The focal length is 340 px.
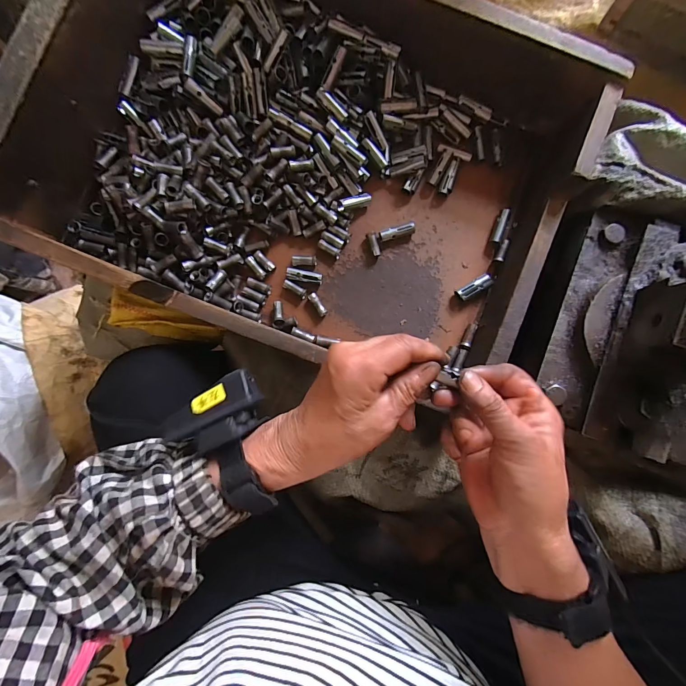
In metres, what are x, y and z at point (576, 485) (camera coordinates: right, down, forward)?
(0.236, 0.144, 0.347)

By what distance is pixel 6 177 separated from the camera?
26.9 centimetres

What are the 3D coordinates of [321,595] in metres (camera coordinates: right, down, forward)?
(-0.019, 0.226, 0.307)

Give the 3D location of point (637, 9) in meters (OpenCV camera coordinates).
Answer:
(0.309, -0.349, 0.360)

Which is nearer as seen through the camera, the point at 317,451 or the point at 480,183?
the point at 317,451

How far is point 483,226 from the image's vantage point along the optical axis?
0.367 m

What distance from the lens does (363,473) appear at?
361 mm

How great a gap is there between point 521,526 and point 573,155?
0.305 meters

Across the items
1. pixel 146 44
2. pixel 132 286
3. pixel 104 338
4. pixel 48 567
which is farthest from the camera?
pixel 104 338

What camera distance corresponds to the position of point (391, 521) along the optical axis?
2.330 ft

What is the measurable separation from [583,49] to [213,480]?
454 mm

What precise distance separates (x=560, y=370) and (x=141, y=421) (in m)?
0.384

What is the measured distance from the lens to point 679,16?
1.148 feet

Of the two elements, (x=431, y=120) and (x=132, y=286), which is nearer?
(x=132, y=286)

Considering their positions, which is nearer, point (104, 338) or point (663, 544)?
point (663, 544)

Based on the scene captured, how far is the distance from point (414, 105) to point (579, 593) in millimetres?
420

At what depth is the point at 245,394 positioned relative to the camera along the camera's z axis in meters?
0.242

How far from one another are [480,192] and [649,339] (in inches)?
8.21

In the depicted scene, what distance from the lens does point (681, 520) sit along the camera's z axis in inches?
12.72

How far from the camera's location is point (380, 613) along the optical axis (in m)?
0.300

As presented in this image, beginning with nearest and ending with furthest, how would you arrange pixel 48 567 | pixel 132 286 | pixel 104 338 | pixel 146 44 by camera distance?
pixel 48 567
pixel 132 286
pixel 146 44
pixel 104 338

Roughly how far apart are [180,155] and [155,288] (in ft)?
0.451

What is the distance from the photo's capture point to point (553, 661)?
0.228 meters
